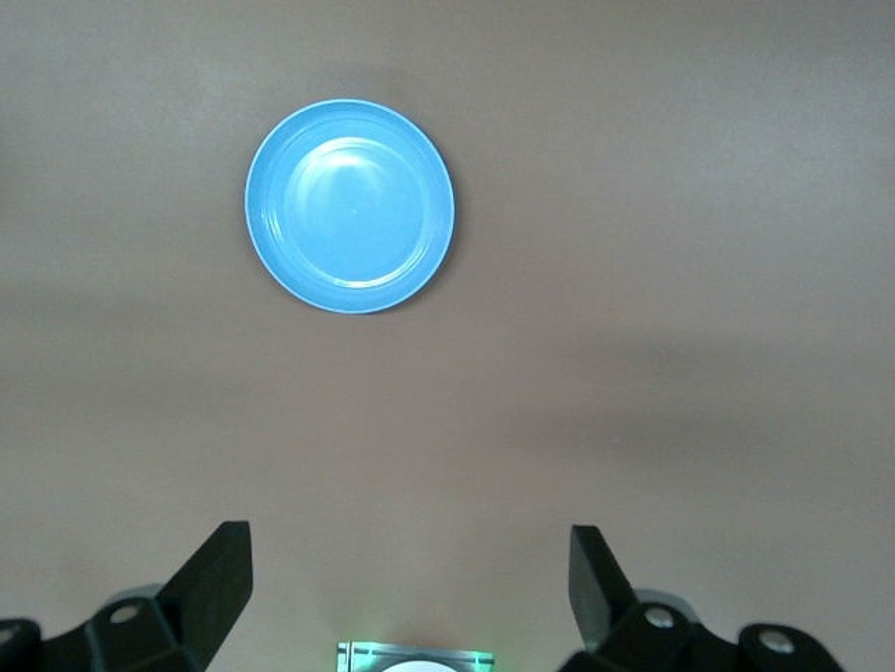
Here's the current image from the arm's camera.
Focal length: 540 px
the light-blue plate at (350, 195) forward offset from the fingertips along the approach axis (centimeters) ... 38.2
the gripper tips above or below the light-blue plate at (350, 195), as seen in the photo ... below
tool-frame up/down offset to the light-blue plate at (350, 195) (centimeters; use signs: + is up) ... 15.5
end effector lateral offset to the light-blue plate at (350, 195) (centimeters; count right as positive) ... -8.3
